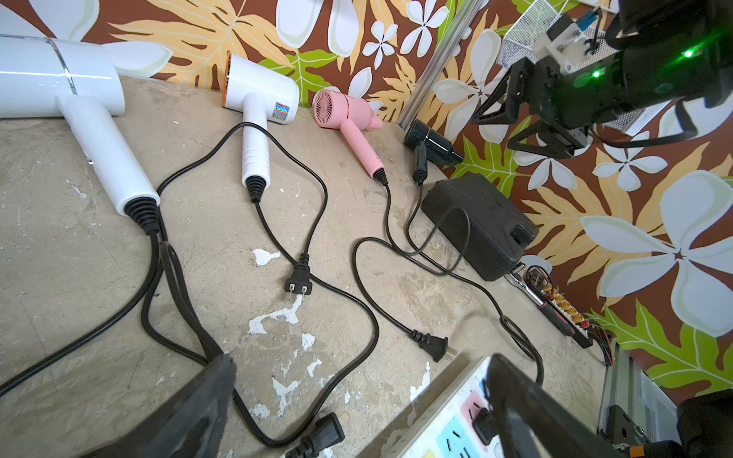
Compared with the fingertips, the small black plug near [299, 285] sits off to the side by 0.07 meters left.
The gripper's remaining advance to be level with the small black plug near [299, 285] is 0.15 meters.
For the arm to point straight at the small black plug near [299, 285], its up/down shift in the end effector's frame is 0.08 meters down.
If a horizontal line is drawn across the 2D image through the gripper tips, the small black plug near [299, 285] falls above it.
